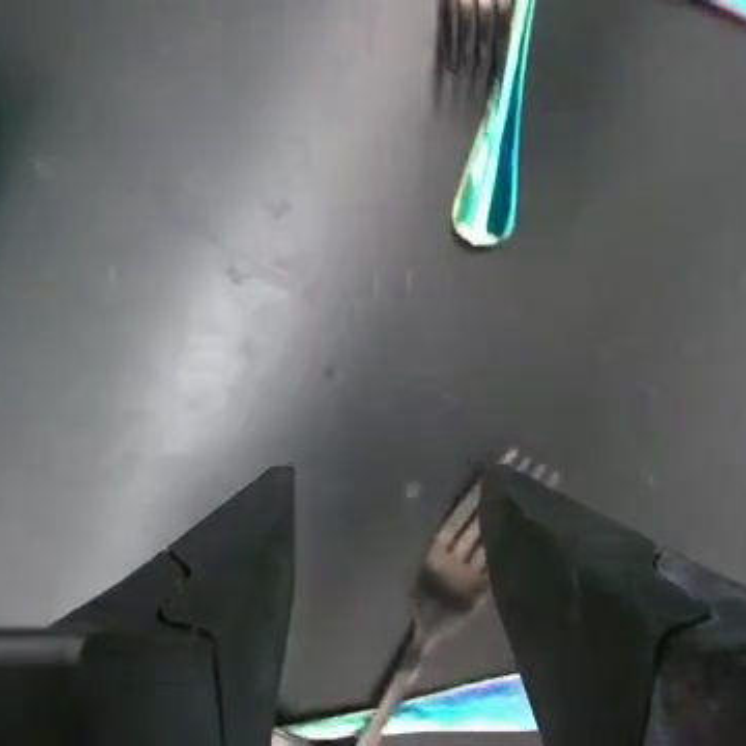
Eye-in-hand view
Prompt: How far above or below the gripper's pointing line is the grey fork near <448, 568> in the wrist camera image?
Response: 2.9 inches down

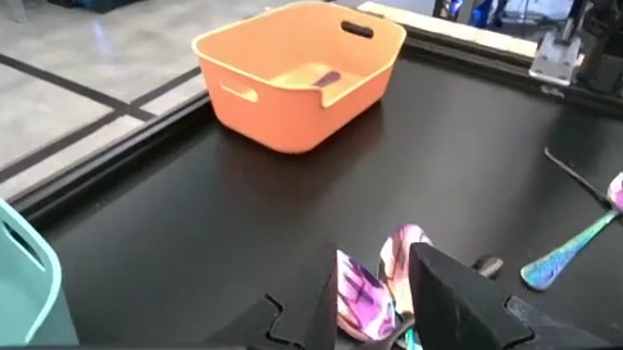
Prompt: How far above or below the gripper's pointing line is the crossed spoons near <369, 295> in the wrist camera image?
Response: 3.7 inches down

